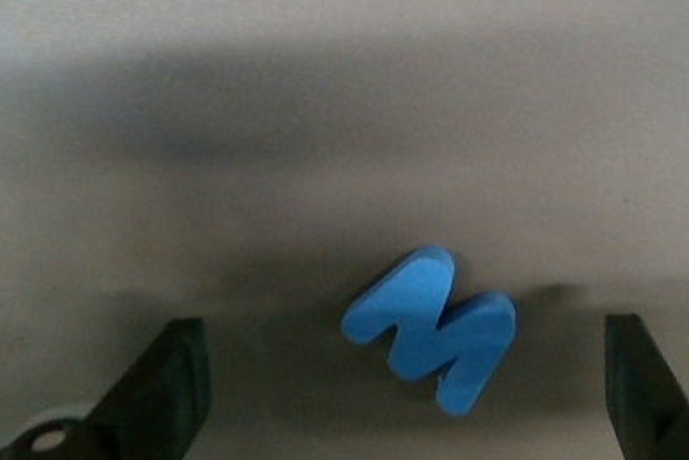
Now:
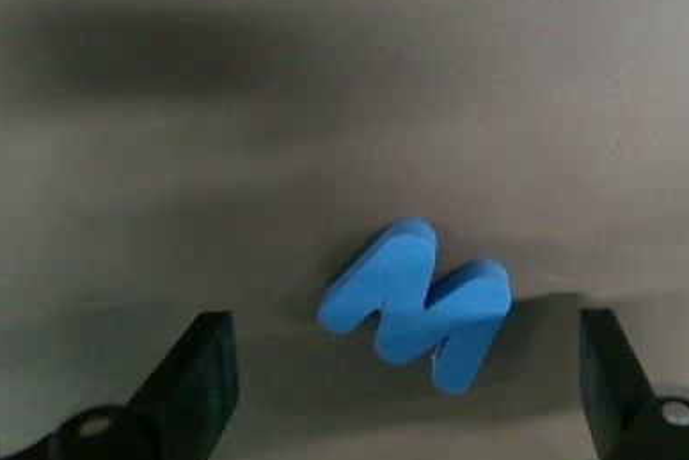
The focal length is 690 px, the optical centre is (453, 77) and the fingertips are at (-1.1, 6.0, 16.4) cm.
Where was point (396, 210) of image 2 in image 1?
[420, 237]
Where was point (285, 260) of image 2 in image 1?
[316, 272]
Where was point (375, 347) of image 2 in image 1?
[388, 361]
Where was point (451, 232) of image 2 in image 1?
[468, 263]
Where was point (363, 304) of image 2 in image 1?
[381, 320]
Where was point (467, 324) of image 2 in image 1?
[474, 347]
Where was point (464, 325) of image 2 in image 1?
[470, 348]
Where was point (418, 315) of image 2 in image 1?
[429, 335]
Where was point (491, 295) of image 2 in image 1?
[497, 323]
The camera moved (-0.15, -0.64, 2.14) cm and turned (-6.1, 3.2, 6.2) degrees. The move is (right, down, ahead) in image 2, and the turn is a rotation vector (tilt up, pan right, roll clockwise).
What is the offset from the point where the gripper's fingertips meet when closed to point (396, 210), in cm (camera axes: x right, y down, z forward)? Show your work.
In image 1: (420, 237)
Lens distortion: small
With the camera's turn undone = (420, 237) rotated by (6.1, -3.2, -6.2) degrees = (396, 166)
Disparity in y = 166 − 210 = -44 px
Pixels from centre = 166 − 77 = 89 px
Depth = (focal length × move down − pixels from centre × move ahead) ÷ disparity = (690 × (-0.64) − 89 × 2.14) ÷ (-44) = (-441.6 − 190.46) ÷ (-44) = -632.06 ÷ (-44) = 14.4 cm
Right of the camera = (x − centre x) × depth ÷ focal length = (396 − 453) × 14.4 ÷ 690 = -1.2 cm
Down from the camera = (y − centre y) × depth ÷ focal length = (210 − 77) × 14.4 ÷ 690 = 2.8 cm
Offset = (right, down, depth) − fingertips = (-1.2, 2.8, 14.4) − (-1.1, 6.0, 16.4) = (-0.1, -3.2, -2.0) cm
Between the fingers? no
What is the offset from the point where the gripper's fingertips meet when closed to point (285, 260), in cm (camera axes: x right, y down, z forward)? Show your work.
In image 1: (316, 272)
Lens distortion: small
With the camera's turn undone = (316, 272) rotated by (6.1, -3.2, -6.2) degrees = (297, 212)
Disparity in y = 212 − 260 = -48 px
Pixels from centre = 212 − 77 = 135 px
Depth = (focal length × move down − pixels from centre × move ahead) ÷ disparity = (690 × (-0.64) − 135 × 2.14) ÷ (-48) = (-441.6 − 288.9) ÷ (-48) = -730.5 ÷ (-48) = 15.2 cm
Right of the camera = (x − centre x) × depth ÷ focal length = (285 − 453) × 15.2 ÷ 690 = -3.7 cm
Down from the camera = (y − centre y) × depth ÷ focal length = (260 − 77) × 15.2 ÷ 690 = 4.0 cm
Offset = (right, down, depth) − fingertips = (-3.7, 4.0, 15.2) − (-1.1, 6.0, 16.4) = (-2.6, -2.0, -1.2) cm
Between the fingers? no
